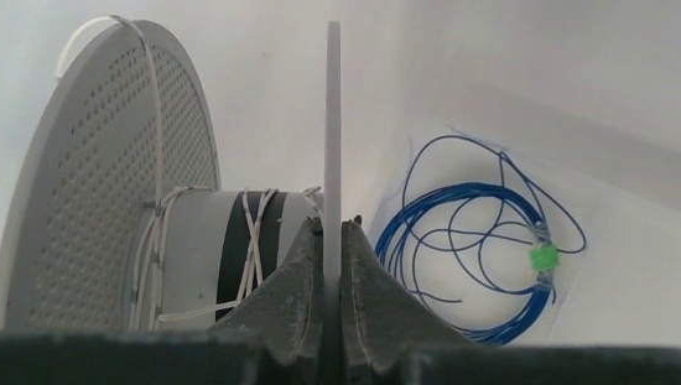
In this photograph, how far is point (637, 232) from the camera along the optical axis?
38.7 centimetres

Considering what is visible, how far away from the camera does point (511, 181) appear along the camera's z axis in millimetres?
415

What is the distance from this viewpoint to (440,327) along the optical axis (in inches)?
3.13

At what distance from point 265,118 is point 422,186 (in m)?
0.161

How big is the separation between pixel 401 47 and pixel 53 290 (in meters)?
0.391

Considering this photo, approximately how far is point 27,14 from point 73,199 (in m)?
0.608

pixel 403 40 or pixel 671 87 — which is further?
pixel 403 40

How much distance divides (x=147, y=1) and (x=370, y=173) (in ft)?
1.026

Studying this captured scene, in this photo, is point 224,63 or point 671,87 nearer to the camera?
point 671,87

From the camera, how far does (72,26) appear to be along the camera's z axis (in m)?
0.585

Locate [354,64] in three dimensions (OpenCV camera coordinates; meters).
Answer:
(0.013, -0.114, 0.473)

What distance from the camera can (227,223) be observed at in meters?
0.164

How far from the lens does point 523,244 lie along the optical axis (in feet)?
1.330

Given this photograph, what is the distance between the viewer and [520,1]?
0.434 meters

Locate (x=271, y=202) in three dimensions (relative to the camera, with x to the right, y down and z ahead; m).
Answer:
(-0.022, 0.003, 0.173)

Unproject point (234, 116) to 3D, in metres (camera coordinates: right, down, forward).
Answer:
(-0.101, -0.072, 0.505)

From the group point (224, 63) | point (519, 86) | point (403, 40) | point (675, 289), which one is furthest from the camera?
point (224, 63)

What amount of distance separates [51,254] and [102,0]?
0.548 meters

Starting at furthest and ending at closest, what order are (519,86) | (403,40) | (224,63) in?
(224,63) → (403,40) → (519,86)

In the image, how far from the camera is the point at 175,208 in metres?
0.166

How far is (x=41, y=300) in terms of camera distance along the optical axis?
0.115 m

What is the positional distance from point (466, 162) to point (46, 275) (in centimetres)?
35.7

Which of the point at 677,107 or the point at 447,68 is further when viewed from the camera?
the point at 447,68
